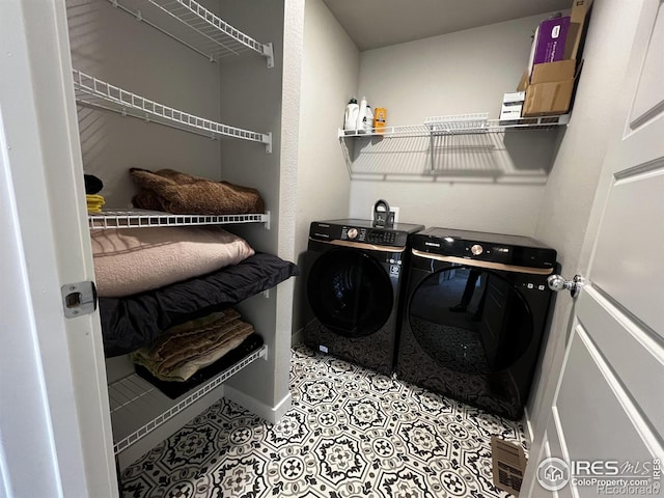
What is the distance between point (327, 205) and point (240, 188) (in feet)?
3.55

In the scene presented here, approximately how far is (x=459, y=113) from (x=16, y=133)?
89.2 inches

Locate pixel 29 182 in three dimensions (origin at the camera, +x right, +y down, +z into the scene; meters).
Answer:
(-0.42, -0.09, 0.36)

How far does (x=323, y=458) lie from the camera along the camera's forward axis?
1192 mm

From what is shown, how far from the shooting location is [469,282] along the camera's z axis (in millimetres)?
1408

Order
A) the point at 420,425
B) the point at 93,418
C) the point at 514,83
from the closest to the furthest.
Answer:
the point at 93,418 < the point at 420,425 < the point at 514,83

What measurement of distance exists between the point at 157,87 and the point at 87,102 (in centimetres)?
27

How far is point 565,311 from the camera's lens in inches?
42.3

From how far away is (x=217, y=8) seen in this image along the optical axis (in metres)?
1.15

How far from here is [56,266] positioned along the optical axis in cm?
41

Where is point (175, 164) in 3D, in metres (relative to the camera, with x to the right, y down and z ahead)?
(-0.67, -0.37, 1.13)

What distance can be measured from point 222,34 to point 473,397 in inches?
85.0

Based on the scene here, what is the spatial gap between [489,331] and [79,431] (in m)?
1.60

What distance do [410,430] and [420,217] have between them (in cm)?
149

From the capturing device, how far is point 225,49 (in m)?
1.14

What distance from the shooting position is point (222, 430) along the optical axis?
1.30 meters

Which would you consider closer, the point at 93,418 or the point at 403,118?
the point at 93,418

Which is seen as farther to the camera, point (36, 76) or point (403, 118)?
point (403, 118)

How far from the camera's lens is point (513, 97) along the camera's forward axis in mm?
1589

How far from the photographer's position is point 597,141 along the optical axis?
1.06 metres

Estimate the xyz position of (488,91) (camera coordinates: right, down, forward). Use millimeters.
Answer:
(1099, -1106, 1845)

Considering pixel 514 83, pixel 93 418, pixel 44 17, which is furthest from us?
pixel 514 83
